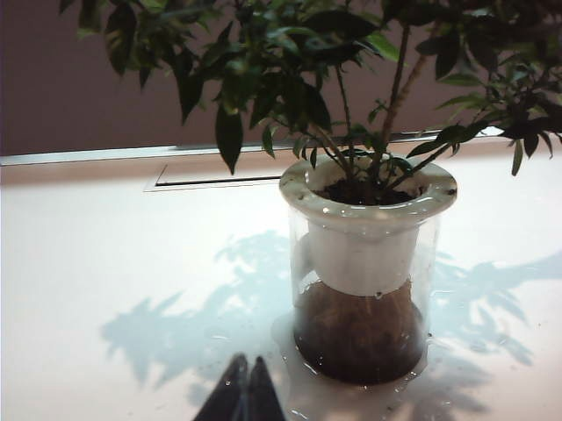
1. How much distance separates the camera from the potted plant at pixel 364,281?
A) 0.251 m
B) 0.376 m
A
2. What's the sideways correction so the jaws line up with the potted plant at pixel 364,281?
A) left 0.056 m
B) right 0.056 m
B
